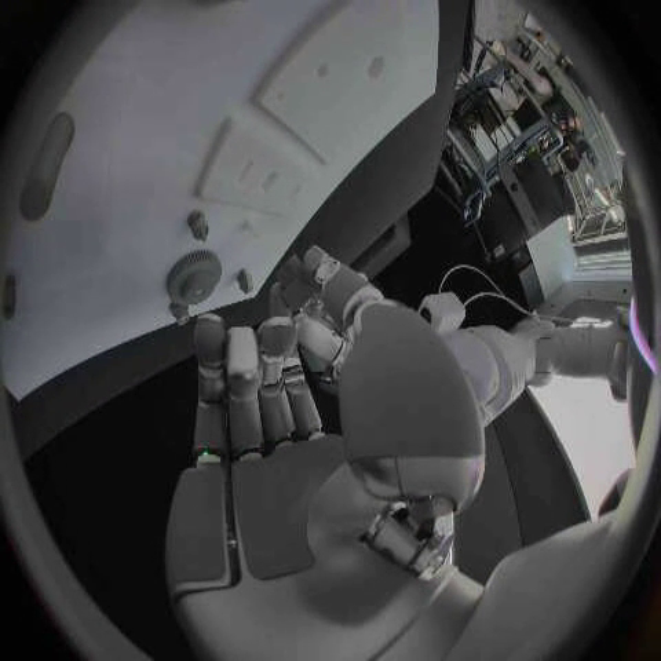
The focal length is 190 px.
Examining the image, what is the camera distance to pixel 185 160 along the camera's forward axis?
0.260 feet

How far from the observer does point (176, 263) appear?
137 mm

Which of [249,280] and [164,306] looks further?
[249,280]

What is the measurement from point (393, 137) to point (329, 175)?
111 mm

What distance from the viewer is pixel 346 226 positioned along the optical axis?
37.3 centimetres

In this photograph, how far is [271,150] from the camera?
0.372ft

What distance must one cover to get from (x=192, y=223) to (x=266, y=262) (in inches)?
6.03

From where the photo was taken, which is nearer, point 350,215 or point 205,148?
point 205,148

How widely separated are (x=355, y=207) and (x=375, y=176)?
0.066m

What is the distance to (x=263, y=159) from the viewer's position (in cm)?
11.5

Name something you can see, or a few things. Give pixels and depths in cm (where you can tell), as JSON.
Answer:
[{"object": "small gear", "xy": [187, 280], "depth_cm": 14.8}, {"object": "board", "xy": [124, 165]}]

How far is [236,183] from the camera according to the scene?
0.380ft

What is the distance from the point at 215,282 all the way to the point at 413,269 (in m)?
2.685

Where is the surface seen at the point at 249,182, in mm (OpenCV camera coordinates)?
(-61, -95, 125)

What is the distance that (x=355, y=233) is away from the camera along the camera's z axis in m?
0.443

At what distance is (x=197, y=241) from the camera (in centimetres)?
14.0

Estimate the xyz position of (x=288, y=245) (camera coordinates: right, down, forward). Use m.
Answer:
(-0.057, -0.104, 0.270)

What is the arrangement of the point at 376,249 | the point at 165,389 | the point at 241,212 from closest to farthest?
the point at 241,212
the point at 165,389
the point at 376,249
